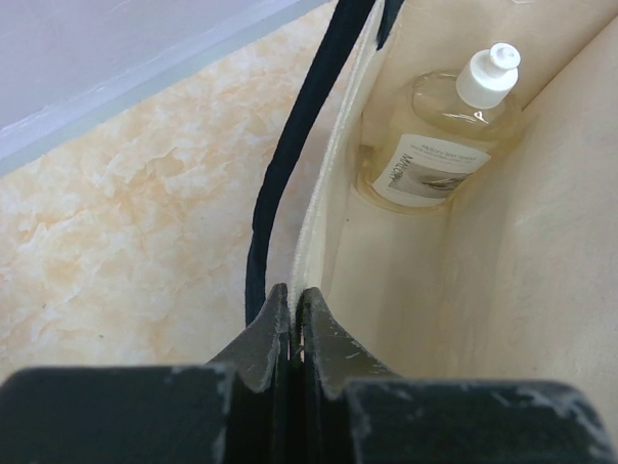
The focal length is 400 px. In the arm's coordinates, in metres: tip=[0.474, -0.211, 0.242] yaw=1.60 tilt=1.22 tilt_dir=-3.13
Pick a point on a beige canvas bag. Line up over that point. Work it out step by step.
Beige canvas bag: at (537, 266)
Going straight down, the gripper lands at: (293, 352)
Gap right in the picture ≈ 0.134 m
Gap up in the picture ≈ 0.031 m
Picture right, in the arm's axes = (cos(yaw), sin(yaw)) = (cos(1.60), sin(1.60)) = (-0.029, 1.000)
Picture up, in the arm's axes = (-sin(yaw), cos(yaw)) = (-1.000, -0.029)
Move = gap right · picture right + gap up · picture up = 0.134 · (-0.029, 1.000) + 0.031 · (-1.000, -0.029) = (-0.035, 0.133) m
Goal = tip + move = (0.474, -0.211) + (-0.035, 0.133) = (0.439, -0.078) m
Distance to move = √((-0.035)² + 0.133²) = 0.138 m
Lined up to begin with (within 0.02 m)? 0.138 ≥ 0.02, so no
